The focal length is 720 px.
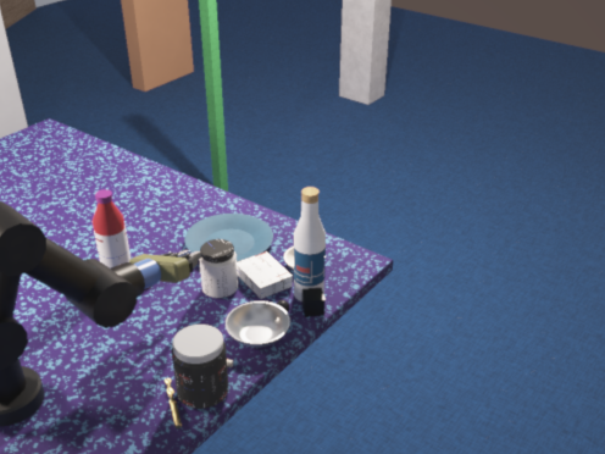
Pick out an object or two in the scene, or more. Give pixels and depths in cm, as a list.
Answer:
- jar [200,366]: 110.2 cm
- cube [312,302]: 133.1 cm
- plate [234,230]: 159.1 cm

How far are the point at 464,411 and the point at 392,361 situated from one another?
0.31 metres

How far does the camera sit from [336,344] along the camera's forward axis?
8.312 ft

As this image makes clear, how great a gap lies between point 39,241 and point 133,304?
0.19 metres

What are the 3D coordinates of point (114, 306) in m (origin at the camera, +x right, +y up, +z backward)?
(-0.295, -0.126, -1.128)

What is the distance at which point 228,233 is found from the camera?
1.58 metres

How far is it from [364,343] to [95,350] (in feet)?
4.63

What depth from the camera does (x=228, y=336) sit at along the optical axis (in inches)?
51.34

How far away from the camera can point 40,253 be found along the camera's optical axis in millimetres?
1047

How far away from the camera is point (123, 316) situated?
115.1cm

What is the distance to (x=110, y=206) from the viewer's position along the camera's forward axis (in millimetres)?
1363

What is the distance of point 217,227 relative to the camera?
159.3cm

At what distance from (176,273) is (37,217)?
0.57m

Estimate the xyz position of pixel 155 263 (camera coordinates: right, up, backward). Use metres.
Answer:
(-0.253, -0.062, -1.239)

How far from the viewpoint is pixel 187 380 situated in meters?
1.12

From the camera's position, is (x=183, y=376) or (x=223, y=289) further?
(x=223, y=289)

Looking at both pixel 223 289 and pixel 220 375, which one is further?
pixel 223 289

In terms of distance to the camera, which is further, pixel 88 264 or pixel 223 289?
pixel 223 289
